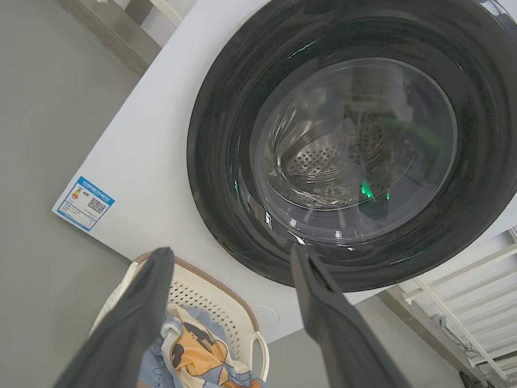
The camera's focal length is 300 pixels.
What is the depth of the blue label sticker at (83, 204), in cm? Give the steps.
True span ~ 6.7 cm
Opposite edges: (68, 193), (100, 217)
Span in the image = sqrt((100 - 68)**2 + (217 - 193)**2) = 40 px
Distance = focal length * true span / span in the image = 300 * 6.7 / 40 = 50.2 cm
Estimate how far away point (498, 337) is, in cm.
202.1
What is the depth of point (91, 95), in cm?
81.6
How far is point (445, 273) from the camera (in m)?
1.64
